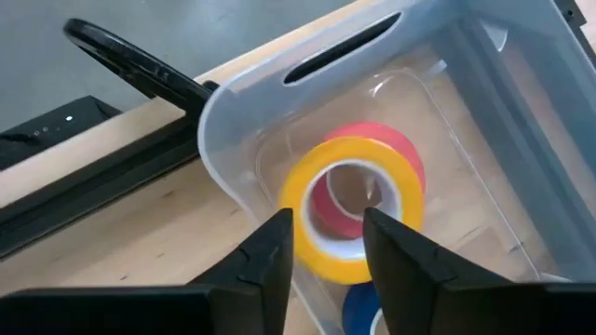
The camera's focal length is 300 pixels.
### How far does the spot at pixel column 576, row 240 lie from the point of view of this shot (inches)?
about 7.5 in

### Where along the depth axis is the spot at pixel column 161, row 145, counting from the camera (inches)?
about 6.2 in

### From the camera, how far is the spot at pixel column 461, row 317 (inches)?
about 2.0 in

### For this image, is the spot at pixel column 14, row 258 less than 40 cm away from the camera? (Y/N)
Y

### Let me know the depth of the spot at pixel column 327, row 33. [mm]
about 109 mm

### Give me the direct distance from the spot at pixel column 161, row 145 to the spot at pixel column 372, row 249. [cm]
about 12.1 cm

